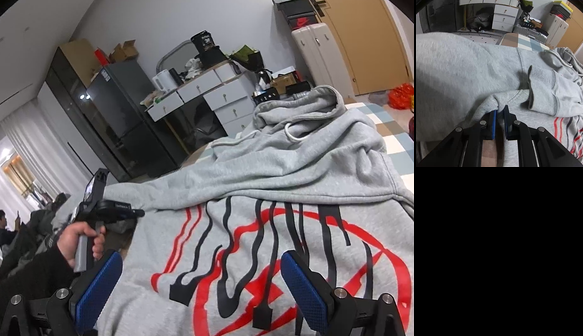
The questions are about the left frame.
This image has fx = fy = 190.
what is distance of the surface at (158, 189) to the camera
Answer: Around 0.501 metres
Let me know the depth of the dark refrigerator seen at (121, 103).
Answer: Around 1.802 metres
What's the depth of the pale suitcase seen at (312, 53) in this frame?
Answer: Around 1.017 metres
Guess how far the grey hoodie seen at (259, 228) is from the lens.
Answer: Around 0.252 metres
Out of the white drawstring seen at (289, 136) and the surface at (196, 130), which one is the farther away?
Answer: The surface at (196, 130)
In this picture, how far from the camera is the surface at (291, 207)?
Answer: Around 0.252 metres
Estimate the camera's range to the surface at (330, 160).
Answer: Around 0.253 metres
